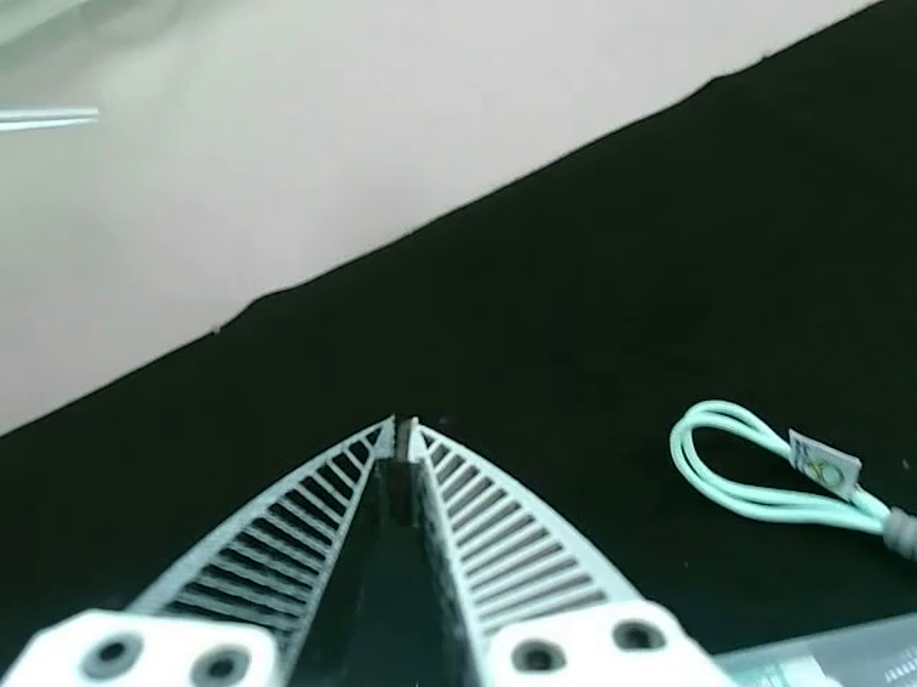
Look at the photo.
[request] More than 1.1 inches wide: is that true of the small tag?
[reply] no
[request] How far does the small tag lie from the point of view of this shot? Roughly is fine. Say it as you would aloud.
[reply] eleven inches
